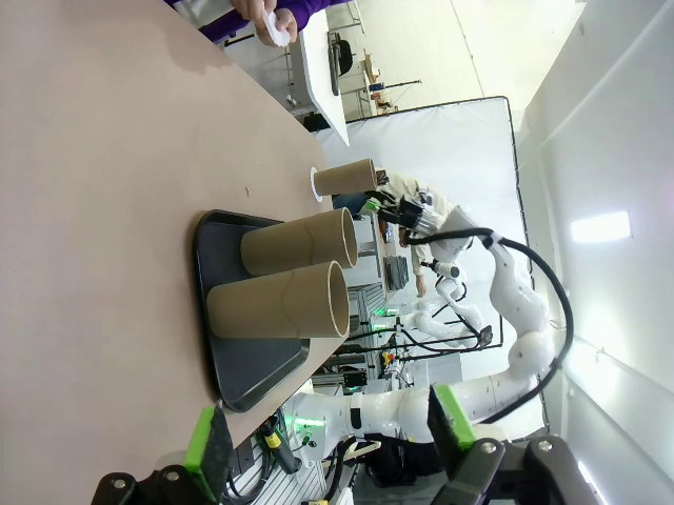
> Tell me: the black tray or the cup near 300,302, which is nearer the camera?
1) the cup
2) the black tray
1)
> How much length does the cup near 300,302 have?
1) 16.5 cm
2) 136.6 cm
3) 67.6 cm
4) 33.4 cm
1)
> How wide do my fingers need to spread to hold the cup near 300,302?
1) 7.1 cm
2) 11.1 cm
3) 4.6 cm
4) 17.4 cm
1)
